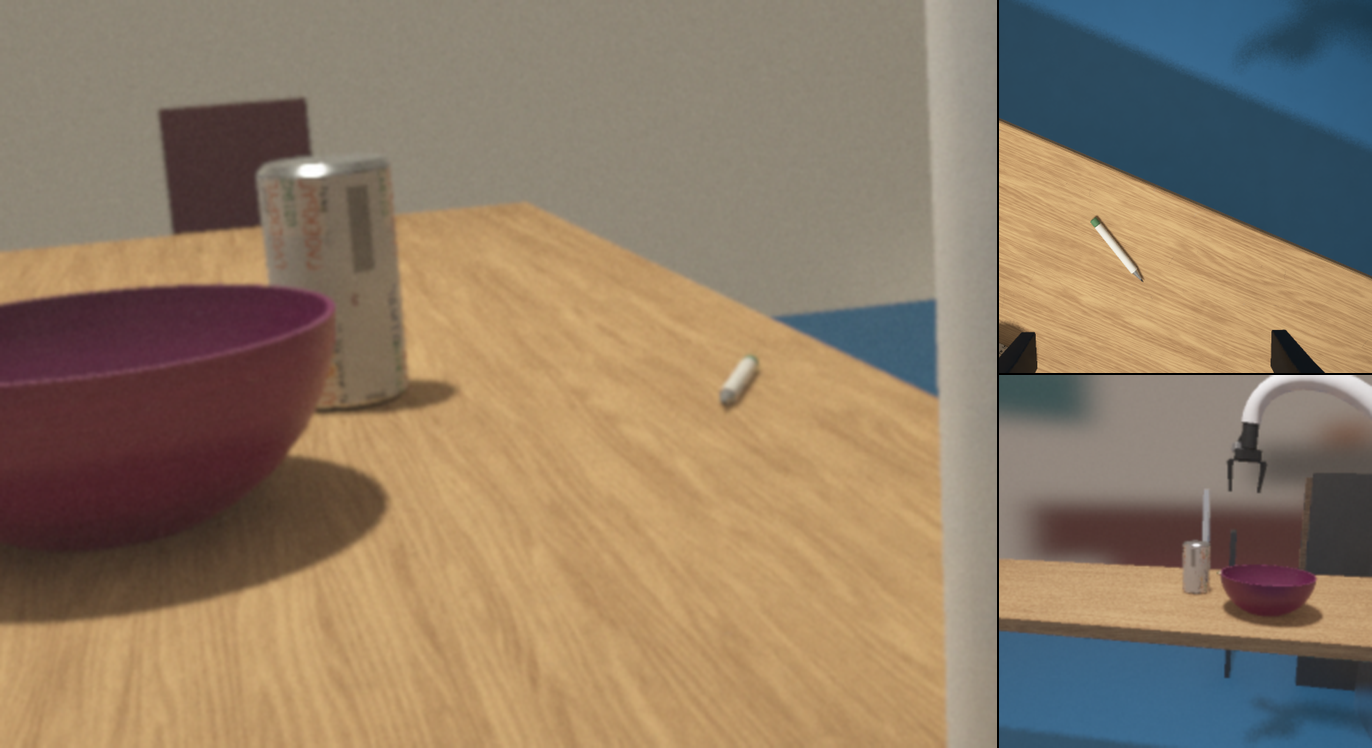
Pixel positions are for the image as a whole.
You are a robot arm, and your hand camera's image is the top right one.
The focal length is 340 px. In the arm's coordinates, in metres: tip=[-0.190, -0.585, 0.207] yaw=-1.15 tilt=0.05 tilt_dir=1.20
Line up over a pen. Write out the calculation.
Pen: pixel (1116, 248)
Where the gripper would land: (1162, 219)
Offset right in the picture ≈ -0.050 m
Offset up in the picture ≈ -0.028 m
Picture right, in the arm's axes = (cos(yaw), sin(yaw)) = (cos(-1.15), sin(-1.15)) = (0.408, -0.913)
Picture up, in the arm's axes = (-sin(yaw), cos(yaw)) = (0.913, 0.408)
Move = offset right · picture right + offset up · picture up = -0.050 · (0.408, -0.913) + (-0.028) · (0.913, 0.408) = (-0.046, 0.034) m
Target = tip + move = (-0.190, -0.585) + (-0.046, 0.034) = (-0.236, -0.551) m
Distance to move = √((-0.046)² + 0.034²) = 0.057 m
Lined up to begin with (within 0.02 m)? 0.057 ≥ 0.02, so no
